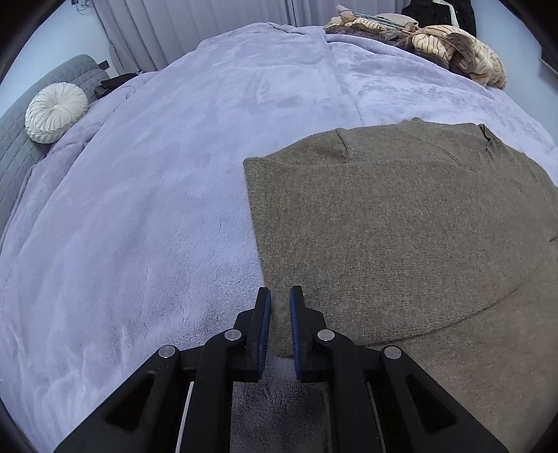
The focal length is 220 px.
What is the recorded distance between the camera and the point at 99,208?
17.3cm

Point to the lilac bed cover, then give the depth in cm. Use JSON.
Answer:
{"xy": [157, 209], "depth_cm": 16.3}

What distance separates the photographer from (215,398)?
45 millimetres

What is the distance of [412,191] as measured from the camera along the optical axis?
13.9cm

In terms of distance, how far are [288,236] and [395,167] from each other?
0.11 m

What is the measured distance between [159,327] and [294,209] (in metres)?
0.12

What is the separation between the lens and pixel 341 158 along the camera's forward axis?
0.569 ft

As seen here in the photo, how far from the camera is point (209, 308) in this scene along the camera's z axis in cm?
12.4

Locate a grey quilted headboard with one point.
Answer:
[21, 146]

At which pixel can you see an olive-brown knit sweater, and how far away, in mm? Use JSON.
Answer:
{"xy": [401, 216], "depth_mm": 131}

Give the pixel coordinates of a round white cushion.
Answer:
[56, 113]

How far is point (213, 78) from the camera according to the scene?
292 mm

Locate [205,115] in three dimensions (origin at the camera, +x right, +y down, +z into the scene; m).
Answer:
(-0.096, -0.154, 0.228)

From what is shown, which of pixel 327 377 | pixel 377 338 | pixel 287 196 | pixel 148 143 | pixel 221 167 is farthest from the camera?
pixel 148 143

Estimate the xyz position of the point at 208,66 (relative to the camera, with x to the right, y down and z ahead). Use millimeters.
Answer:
(-195, -454, 414)

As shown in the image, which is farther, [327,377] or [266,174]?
[266,174]

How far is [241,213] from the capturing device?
0.16 meters

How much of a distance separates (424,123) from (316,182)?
17.0cm

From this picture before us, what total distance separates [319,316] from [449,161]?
0.19 meters

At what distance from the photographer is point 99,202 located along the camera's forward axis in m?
0.18

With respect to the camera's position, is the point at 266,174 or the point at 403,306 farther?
the point at 266,174
